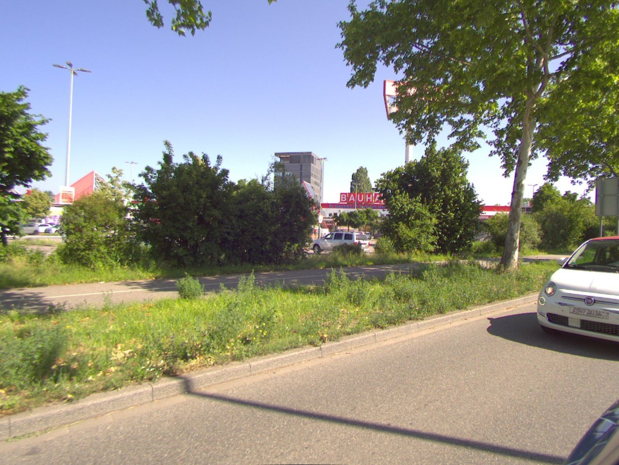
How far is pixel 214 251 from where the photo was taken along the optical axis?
521 inches

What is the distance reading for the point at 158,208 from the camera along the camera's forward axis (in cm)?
1338

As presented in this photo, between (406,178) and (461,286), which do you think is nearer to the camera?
(461,286)

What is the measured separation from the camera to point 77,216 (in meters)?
11.4

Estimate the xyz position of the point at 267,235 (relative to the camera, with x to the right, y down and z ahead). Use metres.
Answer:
(-1.60, 0.11, 14.53)

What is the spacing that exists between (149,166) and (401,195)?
44.1 ft

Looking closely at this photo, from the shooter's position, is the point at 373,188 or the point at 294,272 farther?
the point at 373,188

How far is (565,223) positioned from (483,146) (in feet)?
83.4

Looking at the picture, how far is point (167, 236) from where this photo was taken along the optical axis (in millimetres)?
12769

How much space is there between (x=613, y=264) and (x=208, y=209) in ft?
35.2

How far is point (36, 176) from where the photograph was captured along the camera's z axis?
1058 centimetres

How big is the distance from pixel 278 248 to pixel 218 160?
12.9ft

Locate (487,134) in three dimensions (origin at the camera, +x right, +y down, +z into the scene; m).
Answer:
(7.95, -4.21, 17.24)

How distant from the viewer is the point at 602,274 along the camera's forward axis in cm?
543

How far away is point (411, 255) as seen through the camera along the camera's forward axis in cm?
1907

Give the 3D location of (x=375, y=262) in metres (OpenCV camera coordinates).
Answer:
(2.95, 1.28, 17.34)

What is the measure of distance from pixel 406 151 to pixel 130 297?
49.2 m

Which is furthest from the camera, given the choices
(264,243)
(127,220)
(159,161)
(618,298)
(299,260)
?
(299,260)

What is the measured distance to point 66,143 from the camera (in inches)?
1059

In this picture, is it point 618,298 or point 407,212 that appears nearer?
point 618,298

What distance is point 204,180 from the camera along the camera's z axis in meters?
13.7

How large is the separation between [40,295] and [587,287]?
985 cm

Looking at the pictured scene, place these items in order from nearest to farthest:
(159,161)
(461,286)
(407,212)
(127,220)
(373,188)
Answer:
(461,286)
(127,220)
(159,161)
(407,212)
(373,188)
